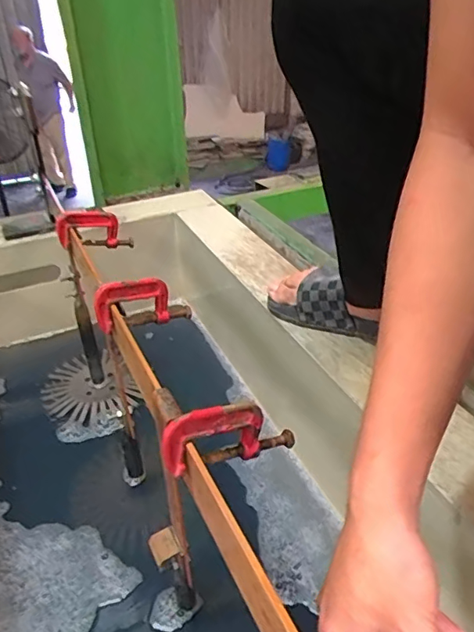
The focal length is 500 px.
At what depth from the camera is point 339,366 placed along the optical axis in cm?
65.3

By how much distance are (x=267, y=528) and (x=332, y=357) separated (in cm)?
26.3

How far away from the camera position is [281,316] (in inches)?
29.27

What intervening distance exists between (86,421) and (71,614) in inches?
13.01

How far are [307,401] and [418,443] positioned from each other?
0.65m

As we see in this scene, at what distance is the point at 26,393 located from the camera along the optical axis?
112.6cm

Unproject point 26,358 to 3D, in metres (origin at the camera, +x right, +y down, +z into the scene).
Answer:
(-0.451, 0.092, 1.081)

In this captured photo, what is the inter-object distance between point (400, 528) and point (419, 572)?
0.02 m

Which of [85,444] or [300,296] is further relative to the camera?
[85,444]

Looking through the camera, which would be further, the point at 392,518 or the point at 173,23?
the point at 173,23

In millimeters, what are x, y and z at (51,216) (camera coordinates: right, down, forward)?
(-375, -202, 1018)

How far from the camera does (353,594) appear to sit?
287mm

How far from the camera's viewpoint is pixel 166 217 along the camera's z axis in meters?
1.10

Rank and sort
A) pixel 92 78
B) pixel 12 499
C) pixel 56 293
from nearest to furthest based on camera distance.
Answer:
pixel 12 499 < pixel 56 293 < pixel 92 78

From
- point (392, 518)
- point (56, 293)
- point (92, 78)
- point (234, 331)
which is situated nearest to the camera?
point (392, 518)

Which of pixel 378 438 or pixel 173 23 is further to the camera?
pixel 173 23

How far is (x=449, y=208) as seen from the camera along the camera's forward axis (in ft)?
0.95

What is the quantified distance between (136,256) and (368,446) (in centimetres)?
83.7

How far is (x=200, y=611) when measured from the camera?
2.072 ft

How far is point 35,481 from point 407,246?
2.284ft

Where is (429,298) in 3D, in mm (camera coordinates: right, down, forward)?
(112, -10, 292)

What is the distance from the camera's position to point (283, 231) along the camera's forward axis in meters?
0.99

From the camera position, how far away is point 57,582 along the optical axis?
65.3 cm
